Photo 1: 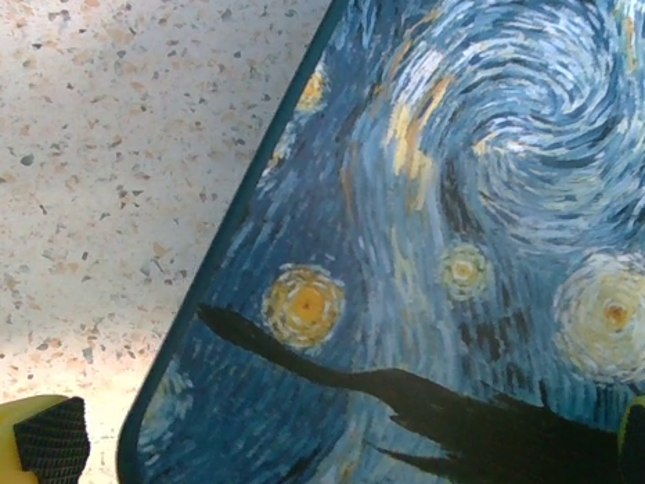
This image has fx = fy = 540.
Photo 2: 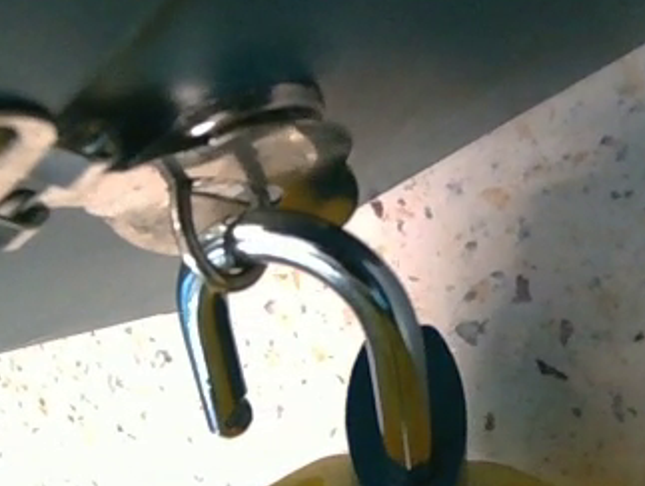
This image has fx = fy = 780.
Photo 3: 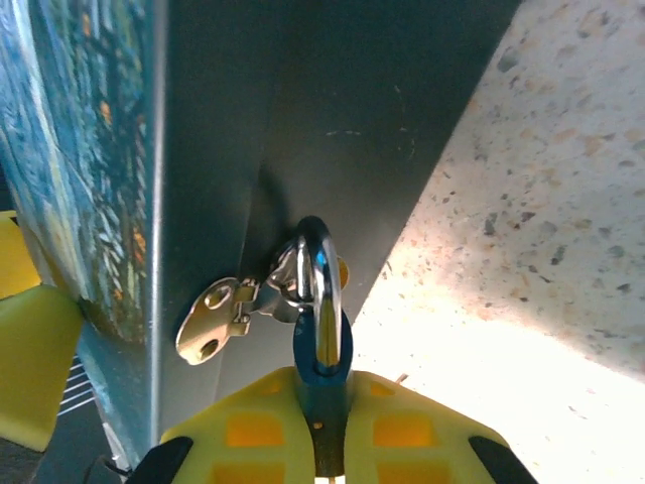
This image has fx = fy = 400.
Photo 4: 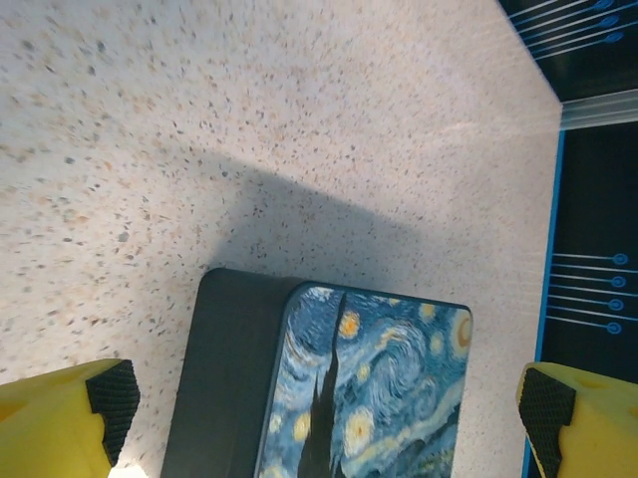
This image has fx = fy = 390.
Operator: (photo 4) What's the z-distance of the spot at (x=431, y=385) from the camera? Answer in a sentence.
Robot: The z-distance from the camera to the spot at (x=431, y=385) is 233 millimeters.
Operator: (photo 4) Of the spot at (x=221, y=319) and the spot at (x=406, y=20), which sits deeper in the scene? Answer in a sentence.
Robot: Of the spot at (x=221, y=319) and the spot at (x=406, y=20), the camera is farther from the spot at (x=406, y=20).
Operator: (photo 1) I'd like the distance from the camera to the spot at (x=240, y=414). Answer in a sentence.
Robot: The range from the camera to the spot at (x=240, y=414) is 96 millimeters.
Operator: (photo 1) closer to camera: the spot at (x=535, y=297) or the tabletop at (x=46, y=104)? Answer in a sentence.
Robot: Comparing the spot at (x=535, y=297) with the tabletop at (x=46, y=104), the nearer to the camera is the spot at (x=535, y=297).
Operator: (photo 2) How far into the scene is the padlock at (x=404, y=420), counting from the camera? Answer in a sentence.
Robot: The padlock at (x=404, y=420) sits 70 millimeters from the camera.
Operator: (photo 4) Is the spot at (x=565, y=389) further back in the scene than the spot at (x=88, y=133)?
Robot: no
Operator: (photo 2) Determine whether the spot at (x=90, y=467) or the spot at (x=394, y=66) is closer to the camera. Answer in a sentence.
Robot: The nearer to the camera, of the spot at (x=90, y=467) and the spot at (x=394, y=66), is the spot at (x=394, y=66).
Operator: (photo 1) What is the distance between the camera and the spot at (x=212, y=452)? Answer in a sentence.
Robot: Along the camera's viewing axis, the spot at (x=212, y=452) is 97 millimeters out.
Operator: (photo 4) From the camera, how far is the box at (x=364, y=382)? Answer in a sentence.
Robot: The z-distance from the camera to the box at (x=364, y=382) is 188 millimeters.
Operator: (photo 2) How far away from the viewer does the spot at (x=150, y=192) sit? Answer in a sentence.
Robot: The camera sees the spot at (x=150, y=192) at a depth of 67 millimeters.
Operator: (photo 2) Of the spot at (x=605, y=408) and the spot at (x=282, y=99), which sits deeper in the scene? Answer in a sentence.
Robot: Seen from the camera, of the spot at (x=605, y=408) and the spot at (x=282, y=99) the further one is the spot at (x=605, y=408).
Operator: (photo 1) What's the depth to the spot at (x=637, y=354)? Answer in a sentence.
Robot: Seen from the camera, the spot at (x=637, y=354) lies at a depth of 92 millimeters.
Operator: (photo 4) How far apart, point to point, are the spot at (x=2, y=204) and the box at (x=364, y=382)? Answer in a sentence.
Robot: A string stretched from the spot at (x=2, y=204) to the box at (x=364, y=382) would measure 171 millimeters.
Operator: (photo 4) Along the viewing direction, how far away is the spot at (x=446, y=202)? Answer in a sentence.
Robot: The range from the camera to the spot at (x=446, y=202) is 390 millimeters.
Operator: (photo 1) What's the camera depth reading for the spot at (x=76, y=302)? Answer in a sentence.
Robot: Along the camera's viewing axis, the spot at (x=76, y=302) is 152 millimeters out.
